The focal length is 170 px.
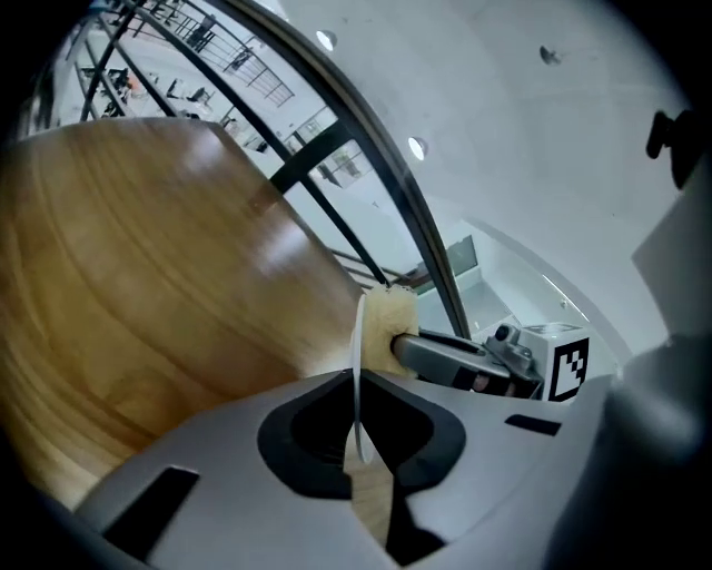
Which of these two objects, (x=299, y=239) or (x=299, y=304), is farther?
(x=299, y=239)

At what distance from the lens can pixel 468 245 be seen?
309.5 centimetres

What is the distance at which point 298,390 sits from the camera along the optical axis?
7.6cm

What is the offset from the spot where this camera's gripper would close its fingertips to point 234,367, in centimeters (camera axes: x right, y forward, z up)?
(-11.7, 1.4, -1.9)

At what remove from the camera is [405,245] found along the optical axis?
2.120m

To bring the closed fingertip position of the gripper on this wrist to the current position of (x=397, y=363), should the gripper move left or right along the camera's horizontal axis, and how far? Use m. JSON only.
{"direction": "right", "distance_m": 0.032}

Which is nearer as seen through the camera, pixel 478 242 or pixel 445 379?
pixel 445 379

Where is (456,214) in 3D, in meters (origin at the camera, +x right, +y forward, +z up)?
(1.937, 2.802, 1.401)

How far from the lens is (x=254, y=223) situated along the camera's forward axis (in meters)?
0.229

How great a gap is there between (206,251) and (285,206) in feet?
0.762

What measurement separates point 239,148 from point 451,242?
11.758ft

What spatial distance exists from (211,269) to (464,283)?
4394mm

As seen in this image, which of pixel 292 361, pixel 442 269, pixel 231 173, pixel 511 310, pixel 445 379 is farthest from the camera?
pixel 511 310

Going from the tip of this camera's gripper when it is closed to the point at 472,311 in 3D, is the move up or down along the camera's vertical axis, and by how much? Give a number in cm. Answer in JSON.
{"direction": "down", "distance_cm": 47.2}

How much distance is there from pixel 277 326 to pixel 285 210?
256 mm

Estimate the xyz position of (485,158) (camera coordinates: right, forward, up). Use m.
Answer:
(2.496, 2.280, 2.474)

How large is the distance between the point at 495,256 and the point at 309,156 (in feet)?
13.369

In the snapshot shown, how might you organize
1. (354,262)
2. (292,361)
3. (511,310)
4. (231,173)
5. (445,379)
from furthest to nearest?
(511,310), (354,262), (231,173), (292,361), (445,379)

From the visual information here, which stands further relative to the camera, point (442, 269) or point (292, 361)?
point (442, 269)

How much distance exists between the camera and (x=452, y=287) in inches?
24.22

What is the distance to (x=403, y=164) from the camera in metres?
0.366

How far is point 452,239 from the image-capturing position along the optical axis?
3025mm

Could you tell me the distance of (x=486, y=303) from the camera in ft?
10.285

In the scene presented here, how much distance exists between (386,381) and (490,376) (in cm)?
9.9

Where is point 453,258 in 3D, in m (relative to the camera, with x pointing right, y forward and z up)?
(2.090, 3.286, 0.609)

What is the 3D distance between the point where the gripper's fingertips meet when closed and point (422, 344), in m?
0.057

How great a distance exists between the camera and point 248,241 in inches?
8.11
